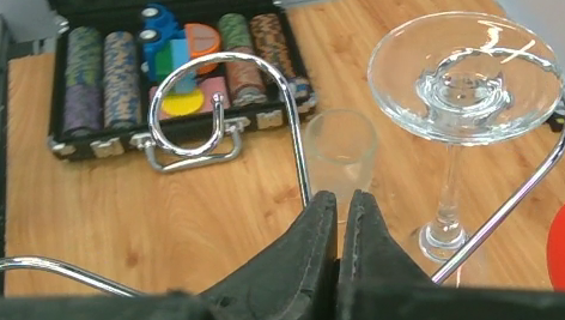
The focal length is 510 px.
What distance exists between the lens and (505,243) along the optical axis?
526mm

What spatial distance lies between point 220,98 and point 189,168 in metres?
0.093

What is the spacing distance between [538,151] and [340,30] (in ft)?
1.078

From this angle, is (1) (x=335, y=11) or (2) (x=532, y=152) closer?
(2) (x=532, y=152)

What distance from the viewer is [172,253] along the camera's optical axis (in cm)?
54.3

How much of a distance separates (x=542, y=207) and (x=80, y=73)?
1.847ft

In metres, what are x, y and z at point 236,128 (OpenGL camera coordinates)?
(-0.050, 0.036, -0.602)

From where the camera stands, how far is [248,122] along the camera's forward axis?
1.995 feet

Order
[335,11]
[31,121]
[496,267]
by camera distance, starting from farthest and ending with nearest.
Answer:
1. [335,11]
2. [31,121]
3. [496,267]

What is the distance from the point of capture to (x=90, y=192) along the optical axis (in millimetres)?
594

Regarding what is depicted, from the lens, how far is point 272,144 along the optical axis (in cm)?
62.3

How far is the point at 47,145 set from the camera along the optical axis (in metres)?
0.637

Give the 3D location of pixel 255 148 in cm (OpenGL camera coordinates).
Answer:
(-2.9, 1.5, -62.0)

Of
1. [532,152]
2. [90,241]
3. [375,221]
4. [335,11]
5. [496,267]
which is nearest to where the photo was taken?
[375,221]

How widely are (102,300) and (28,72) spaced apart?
75.5 cm

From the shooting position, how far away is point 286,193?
1.904 feet

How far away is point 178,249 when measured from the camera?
1.789 feet

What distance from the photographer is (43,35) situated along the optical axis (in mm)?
819

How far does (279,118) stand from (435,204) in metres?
0.207

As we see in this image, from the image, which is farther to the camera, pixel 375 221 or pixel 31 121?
pixel 31 121

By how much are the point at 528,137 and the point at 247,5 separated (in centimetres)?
42.0

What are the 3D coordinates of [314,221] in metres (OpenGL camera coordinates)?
(0.008, -0.014, -0.120)

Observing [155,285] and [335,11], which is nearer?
[155,285]
